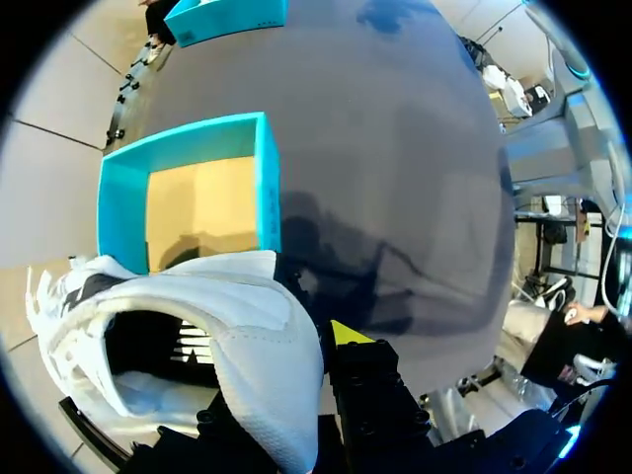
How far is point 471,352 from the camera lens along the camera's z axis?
40.9cm

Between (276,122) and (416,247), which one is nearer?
(276,122)

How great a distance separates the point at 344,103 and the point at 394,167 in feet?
0.536

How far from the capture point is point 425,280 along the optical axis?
0.379 m

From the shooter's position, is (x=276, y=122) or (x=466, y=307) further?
(x=466, y=307)

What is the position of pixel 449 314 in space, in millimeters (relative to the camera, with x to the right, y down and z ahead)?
(315, 169, 390)

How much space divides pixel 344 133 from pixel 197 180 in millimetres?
288

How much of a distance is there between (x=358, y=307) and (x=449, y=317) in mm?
240

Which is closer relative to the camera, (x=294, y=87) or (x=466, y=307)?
(x=294, y=87)

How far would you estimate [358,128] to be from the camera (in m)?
0.351

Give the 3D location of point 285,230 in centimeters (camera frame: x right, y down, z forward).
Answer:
(-4.9, -1.9, 35.6)

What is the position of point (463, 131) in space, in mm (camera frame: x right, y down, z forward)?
(370, -272, 364)

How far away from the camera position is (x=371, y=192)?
36.0 cm

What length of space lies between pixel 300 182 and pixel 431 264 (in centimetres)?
30.2

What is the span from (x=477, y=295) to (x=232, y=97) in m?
0.724

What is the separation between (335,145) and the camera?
13.80 inches

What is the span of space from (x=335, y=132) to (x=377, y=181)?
0.393 feet

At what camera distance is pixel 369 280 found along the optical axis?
1.217ft

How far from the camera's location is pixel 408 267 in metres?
0.374

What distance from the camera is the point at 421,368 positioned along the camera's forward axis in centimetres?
39.7

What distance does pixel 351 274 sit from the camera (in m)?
0.368
